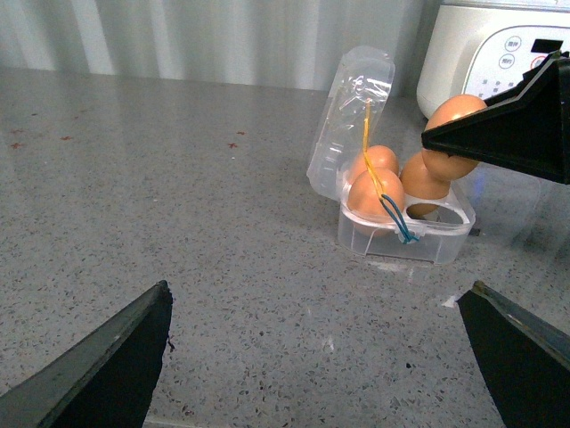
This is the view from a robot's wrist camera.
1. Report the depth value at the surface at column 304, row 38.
About 70.0 centimetres
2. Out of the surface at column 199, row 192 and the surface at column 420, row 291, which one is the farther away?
The surface at column 199, row 192
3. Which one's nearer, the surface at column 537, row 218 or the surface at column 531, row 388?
The surface at column 531, row 388
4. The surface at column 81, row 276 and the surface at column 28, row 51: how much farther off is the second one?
About 51.6 centimetres
